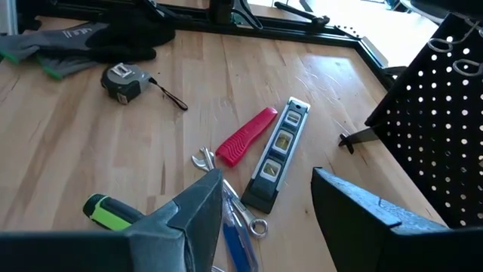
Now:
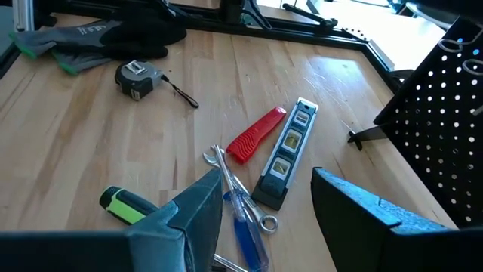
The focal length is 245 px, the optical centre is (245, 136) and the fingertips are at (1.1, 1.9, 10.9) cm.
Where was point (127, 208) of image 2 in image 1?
[111, 217]
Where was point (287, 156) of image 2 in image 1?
[278, 158]
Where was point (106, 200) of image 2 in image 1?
[90, 209]
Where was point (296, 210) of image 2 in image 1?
[287, 213]
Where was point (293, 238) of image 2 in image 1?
[283, 242]
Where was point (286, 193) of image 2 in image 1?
[276, 195]
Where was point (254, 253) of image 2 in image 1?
[243, 258]
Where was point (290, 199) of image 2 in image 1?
[280, 202]
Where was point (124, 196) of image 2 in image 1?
[108, 204]
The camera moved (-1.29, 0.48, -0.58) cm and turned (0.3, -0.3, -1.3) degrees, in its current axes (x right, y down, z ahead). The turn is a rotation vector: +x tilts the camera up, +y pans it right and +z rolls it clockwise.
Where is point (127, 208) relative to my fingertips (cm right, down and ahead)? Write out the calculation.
Same point in image 1: (111, 217)
Lens distortion: small
Without the rotation = (111, 217) rotated by (-0.3, 0.3, 1.3) degrees = (111, 215)
Disparity in x = 111 - 127 = -16 px
Pixels from centre = 111 - 245 = -134 px
Depth = (focal length * move right - pixels from centre * move ahead) / disparity = (245 * (-1.29) - (-134) * (-0.58)) / (-16) = (-316.05 - 77.72) / (-16) = -393.77 / (-16) = 24.6 cm
Right of the camera ~ -12.0 cm
Down from the camera ~ 7.3 cm
Offset = (right, down, depth) - fingertips = (-12.0, 7.3, 24.6) - (1.1, 1.9, 10.9) = (-13.1, 5.4, 13.7) cm
Between the fingers? no
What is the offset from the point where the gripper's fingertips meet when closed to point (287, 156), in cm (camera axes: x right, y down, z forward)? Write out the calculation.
Same point in image 1: (278, 158)
Lens distortion: small
Without the rotation = (278, 158) rotated by (-0.3, 0.3, 1.3) degrees = (279, 160)
Disparity in x = 279 - 287 = -8 px, too small to triangulate
Estimated depth ~ 35.2 cm
Right of the camera = (x - centre x) * depth / focal length = (287 - 245) * 35.2 / 245 = 6.0 cm
Down from the camera = (y - centre y) * depth / focal length = (156 - 136) * 35.2 / 245 = 2.9 cm
Offset = (right, down, depth) - fingertips = (6.0, 2.9, 35.2) - (1.1, 1.9, 10.9) = (4.9, 1.0, 24.3) cm
Between the fingers? no
